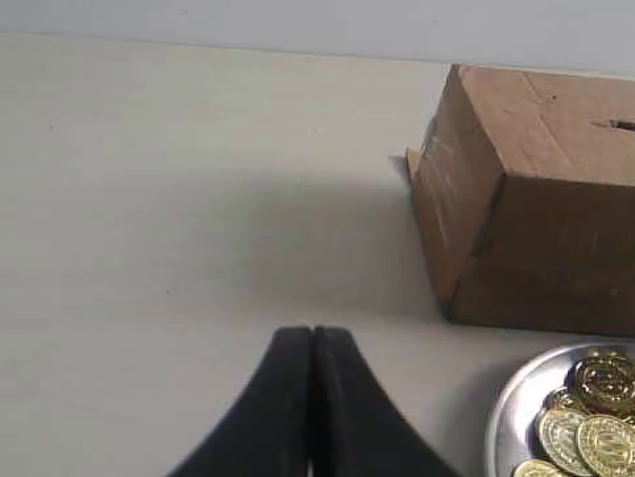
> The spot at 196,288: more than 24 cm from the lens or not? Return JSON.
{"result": true}
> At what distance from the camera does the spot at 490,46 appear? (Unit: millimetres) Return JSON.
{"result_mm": 686}
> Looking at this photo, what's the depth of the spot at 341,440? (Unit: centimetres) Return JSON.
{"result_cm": 8.1}
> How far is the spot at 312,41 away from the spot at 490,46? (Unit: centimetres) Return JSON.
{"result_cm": 19.1}
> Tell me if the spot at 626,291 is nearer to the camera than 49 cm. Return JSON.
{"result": true}
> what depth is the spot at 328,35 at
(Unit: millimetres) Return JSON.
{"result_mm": 661}
